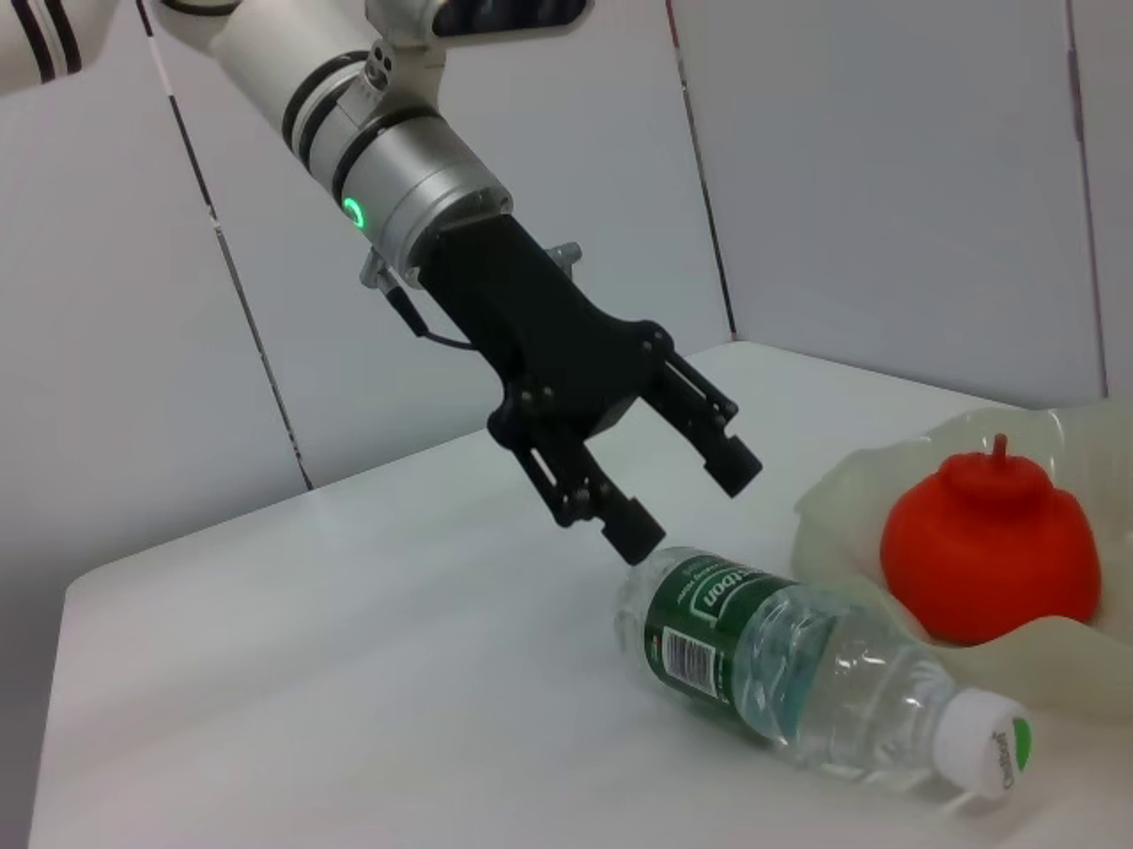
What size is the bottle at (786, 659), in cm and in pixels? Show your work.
Real size ≈ 17.6 cm
Edge pixels: (632, 570), (1009, 790)
Apparent size = √((1009 − 632)² + (790 − 570)²) = 436 px
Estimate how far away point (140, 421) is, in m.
0.843
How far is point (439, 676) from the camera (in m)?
0.543
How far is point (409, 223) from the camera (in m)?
0.408
